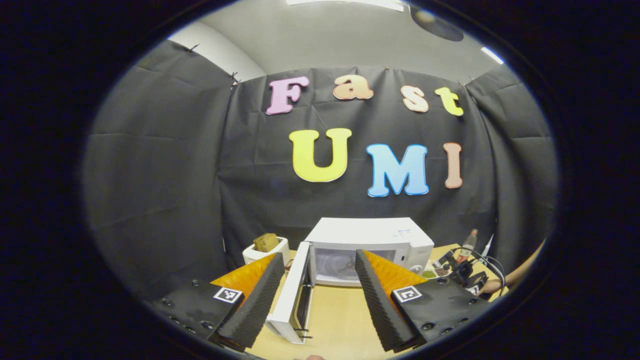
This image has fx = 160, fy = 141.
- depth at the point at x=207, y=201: 0.78m.
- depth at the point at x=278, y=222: 0.89m.
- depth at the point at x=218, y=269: 0.75m.
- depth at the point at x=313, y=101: 0.90m.
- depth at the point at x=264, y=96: 0.94m.
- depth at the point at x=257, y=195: 0.90m.
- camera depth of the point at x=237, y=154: 0.91m.
